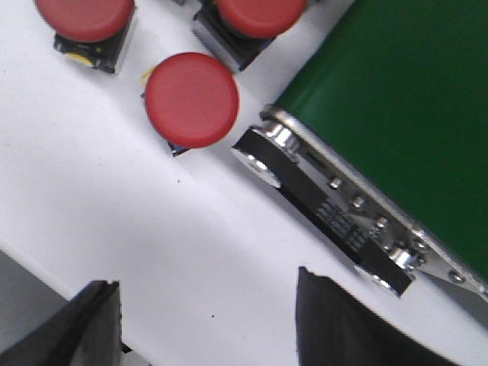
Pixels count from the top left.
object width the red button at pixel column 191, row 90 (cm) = 3.7
